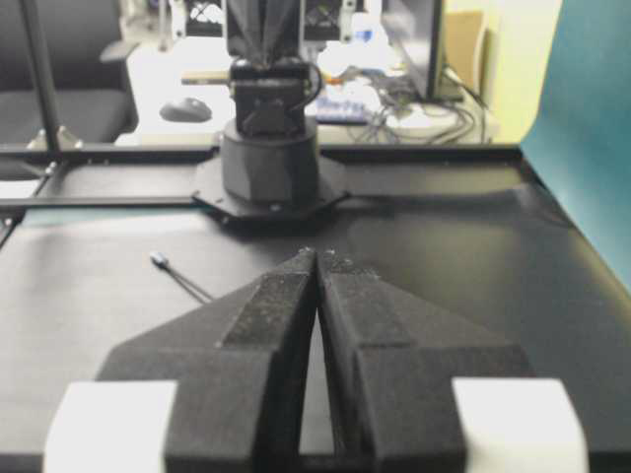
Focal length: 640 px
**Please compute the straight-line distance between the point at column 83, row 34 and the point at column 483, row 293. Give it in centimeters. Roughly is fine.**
The distance is about 153 cm.

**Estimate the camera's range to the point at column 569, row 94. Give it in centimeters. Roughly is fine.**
About 68 cm from the camera.

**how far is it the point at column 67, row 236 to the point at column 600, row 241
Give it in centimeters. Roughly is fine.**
Somewhere around 53 cm.

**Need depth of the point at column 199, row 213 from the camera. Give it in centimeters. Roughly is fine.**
70 cm or so.

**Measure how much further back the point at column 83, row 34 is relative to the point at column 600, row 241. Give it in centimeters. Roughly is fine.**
112 cm farther.

